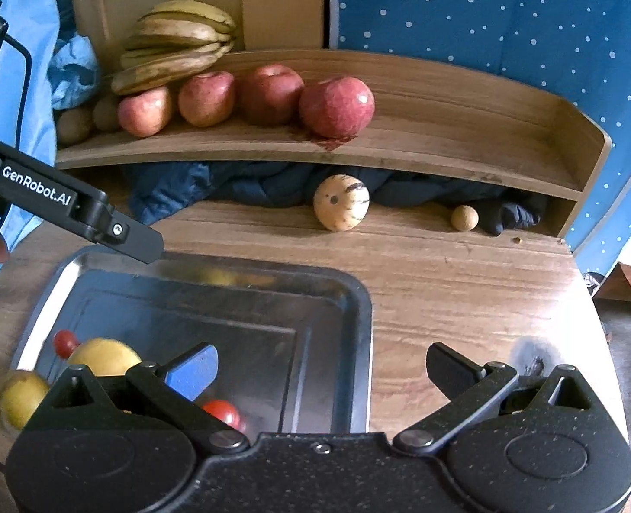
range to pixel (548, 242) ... 29.5 centimeters
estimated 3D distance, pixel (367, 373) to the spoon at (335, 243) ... spoon not found
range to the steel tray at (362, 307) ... 23.1 centimeters
